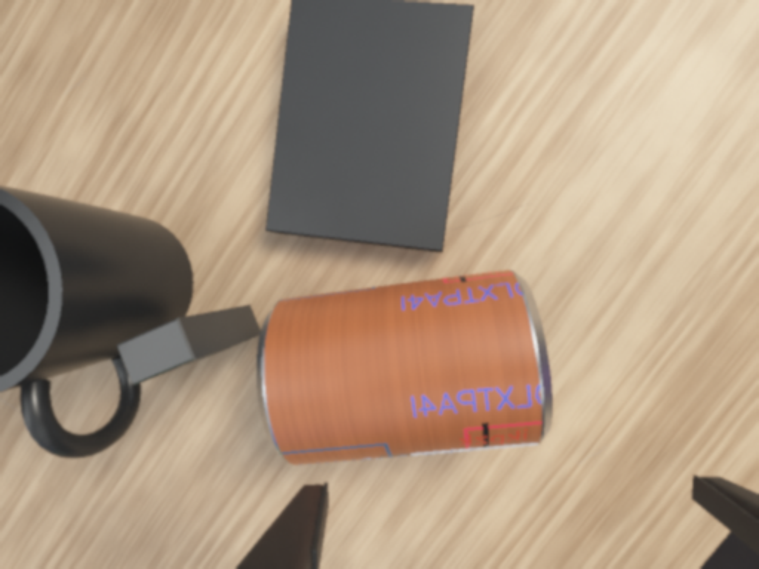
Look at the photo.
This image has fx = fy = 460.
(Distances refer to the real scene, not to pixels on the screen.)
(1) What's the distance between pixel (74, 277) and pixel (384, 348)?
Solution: 11.5 cm
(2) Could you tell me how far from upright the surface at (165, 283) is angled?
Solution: 2°
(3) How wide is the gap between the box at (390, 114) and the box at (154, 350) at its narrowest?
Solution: 4.1 cm
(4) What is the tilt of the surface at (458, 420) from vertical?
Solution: 66°
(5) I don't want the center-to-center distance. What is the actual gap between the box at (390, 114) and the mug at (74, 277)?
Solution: 5.0 cm
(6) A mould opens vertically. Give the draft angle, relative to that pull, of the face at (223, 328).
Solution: 0°
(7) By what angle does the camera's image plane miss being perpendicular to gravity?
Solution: 7°
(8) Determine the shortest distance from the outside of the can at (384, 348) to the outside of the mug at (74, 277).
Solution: 5.8 cm
